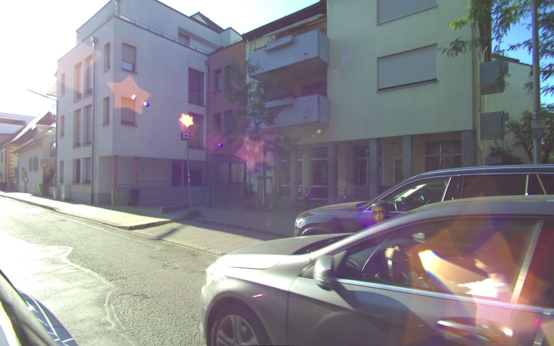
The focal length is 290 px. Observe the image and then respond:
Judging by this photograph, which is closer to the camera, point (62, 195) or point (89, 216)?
point (89, 216)

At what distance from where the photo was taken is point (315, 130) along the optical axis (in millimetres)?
13632

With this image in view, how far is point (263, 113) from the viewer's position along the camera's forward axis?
11580mm

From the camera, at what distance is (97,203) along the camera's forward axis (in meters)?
16.3

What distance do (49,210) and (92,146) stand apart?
407cm

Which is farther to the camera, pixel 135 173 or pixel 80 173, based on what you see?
pixel 80 173

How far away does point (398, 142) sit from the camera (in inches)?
525

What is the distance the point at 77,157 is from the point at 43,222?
30.7ft

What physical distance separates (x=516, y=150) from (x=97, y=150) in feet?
98.4

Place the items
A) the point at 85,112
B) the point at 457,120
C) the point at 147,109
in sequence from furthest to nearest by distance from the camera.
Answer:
1. the point at 85,112
2. the point at 147,109
3. the point at 457,120

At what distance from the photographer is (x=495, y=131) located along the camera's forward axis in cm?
1555

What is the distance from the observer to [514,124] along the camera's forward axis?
2059 centimetres

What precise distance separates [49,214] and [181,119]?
8579mm

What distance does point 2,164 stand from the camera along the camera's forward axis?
1646 inches

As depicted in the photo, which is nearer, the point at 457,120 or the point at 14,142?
the point at 457,120

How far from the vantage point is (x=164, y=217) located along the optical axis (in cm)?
1104

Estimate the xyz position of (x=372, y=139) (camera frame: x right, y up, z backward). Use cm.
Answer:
(415, 132, -1200)

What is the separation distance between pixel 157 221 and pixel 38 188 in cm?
2337

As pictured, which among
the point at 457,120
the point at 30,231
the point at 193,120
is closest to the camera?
the point at 30,231

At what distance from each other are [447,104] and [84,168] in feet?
64.8

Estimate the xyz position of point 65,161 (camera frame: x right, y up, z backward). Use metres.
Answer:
(-14.39, 0.70, -19.97)

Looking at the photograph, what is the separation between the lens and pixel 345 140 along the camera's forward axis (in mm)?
13046

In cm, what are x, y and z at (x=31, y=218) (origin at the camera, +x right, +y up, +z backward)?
(-978, -184, -1169)
